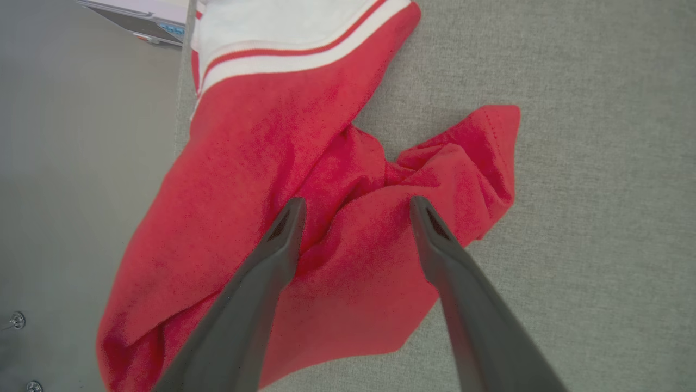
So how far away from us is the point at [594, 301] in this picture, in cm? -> Roughly 15.4 cm
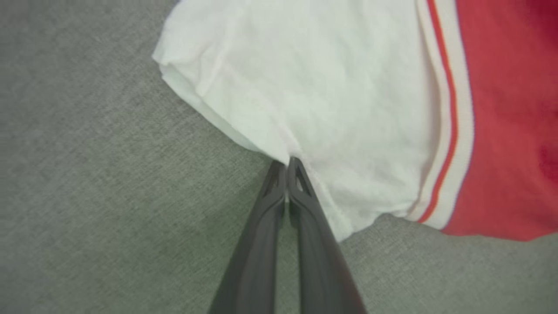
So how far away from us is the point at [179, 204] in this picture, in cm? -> Roughly 9.5 cm
